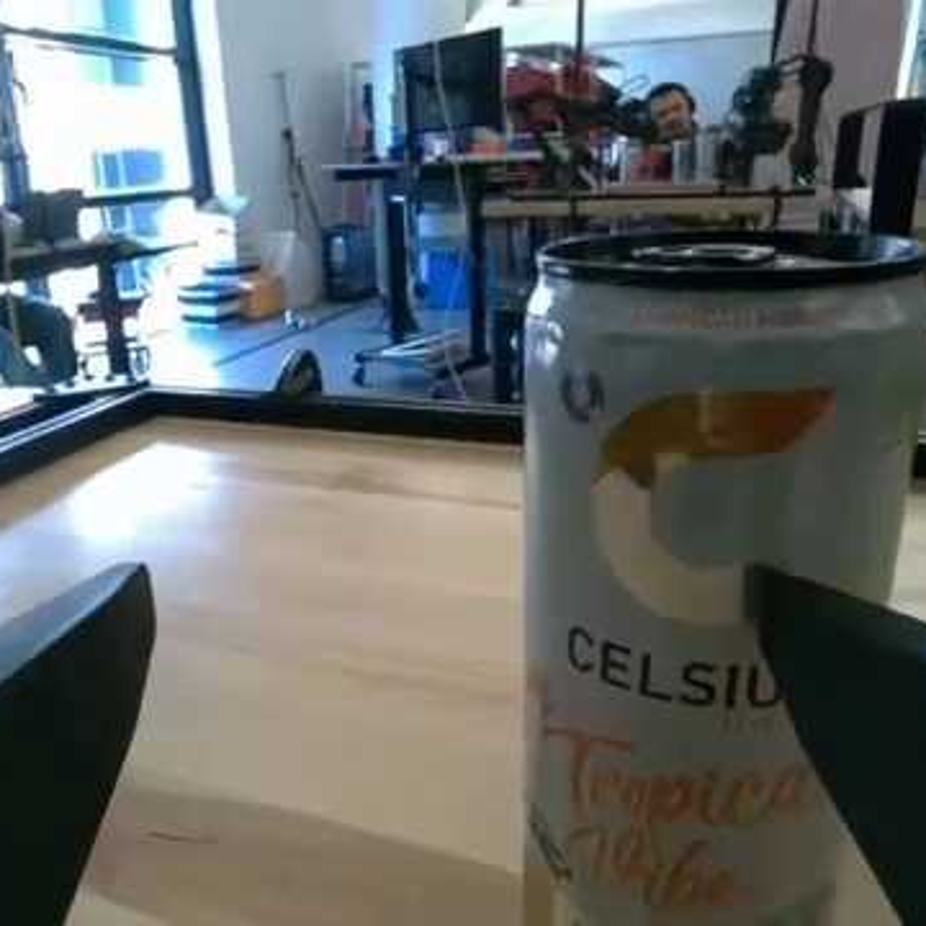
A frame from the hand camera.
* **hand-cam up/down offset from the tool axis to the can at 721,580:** 4 mm up
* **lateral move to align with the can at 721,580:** 32 mm to the right
